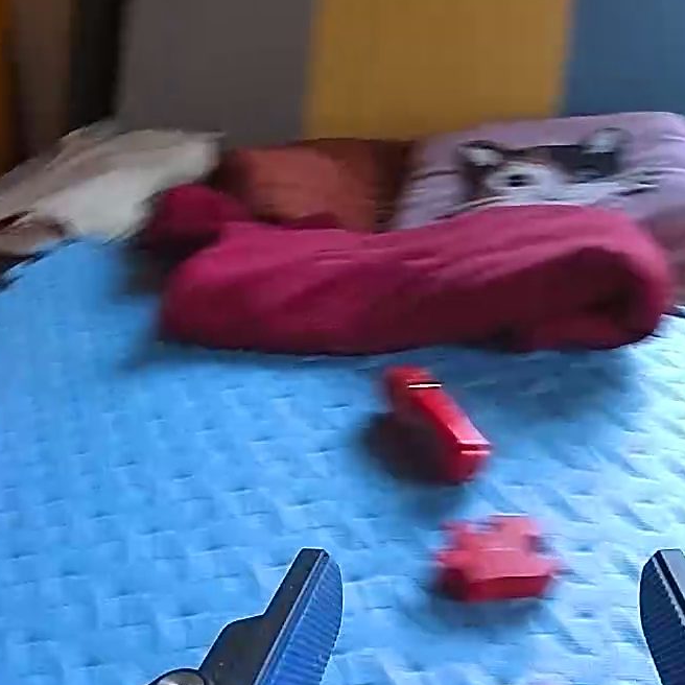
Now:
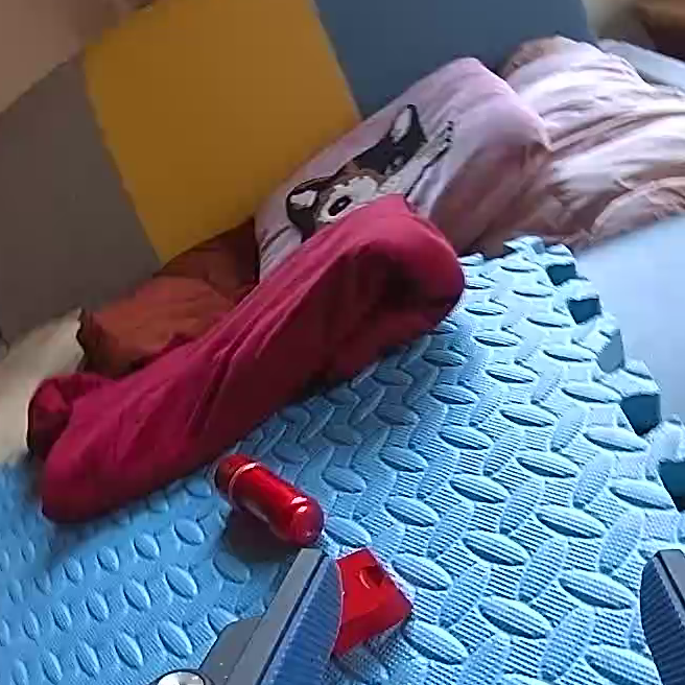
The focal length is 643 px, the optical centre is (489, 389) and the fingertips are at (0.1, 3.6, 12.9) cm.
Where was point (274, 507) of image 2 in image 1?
[446, 435]
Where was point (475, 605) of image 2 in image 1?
[608, 610]
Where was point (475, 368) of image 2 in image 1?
[645, 405]
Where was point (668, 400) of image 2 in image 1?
out of view
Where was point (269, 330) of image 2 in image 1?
[486, 271]
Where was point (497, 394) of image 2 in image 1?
[662, 438]
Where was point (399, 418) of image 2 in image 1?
[565, 412]
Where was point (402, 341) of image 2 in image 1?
[582, 346]
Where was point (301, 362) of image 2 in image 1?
[498, 316]
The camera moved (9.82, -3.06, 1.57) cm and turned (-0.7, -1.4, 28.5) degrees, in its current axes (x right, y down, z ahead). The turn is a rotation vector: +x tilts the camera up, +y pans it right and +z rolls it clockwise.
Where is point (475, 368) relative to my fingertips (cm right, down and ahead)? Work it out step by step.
In image 1: (645, 405)
Lens distortion: small
Without the rotation = (645, 405) rotated by (0.7, 1.4, -28.5) degrees = (648, 317)
Shift in x = 648 - 475 = 173 px
Pixels from centre = 648 - 489 = 159 px
Depth = (focal length × move right - pixels from centre × move ahead) / shift = (643 × 9.82 - 159 × 1.57) / 173 = (6314.26 - 249.63) / 173 = 6064.63 / 173 = 35.1 cm
Right of the camera = (x - centre x) × depth / focal length = (475 - 489) × 35.1 / 643 = -0.8 cm
Down from the camera = (y - centre y) × depth / focal length = (368 - 389) × 35.1 / 643 = -1.1 cm
Offset = (right, down, depth) - fingertips = (-0.8, -1.1, 35.1) - (0.1, 3.6, 12.9) = (-0.9, -4.7, 22.2) cm
If I closed now, would that point be between the fingertips? no
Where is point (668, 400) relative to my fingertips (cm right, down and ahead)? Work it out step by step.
In image 1: out of view, so can't triangulate
Estimated depth ≈ 29.8 cm
Right of the camera ≈ 8.5 cm
Down from the camera ≈ 0.5 cm
Offset = (right, down, depth) - fingertips = (8.5, 0.5, 29.8) - (0.1, 3.6, 12.9) = (8.4, -3.1, 16.9) cm
If I closed now, would that point be between the fingertips? no
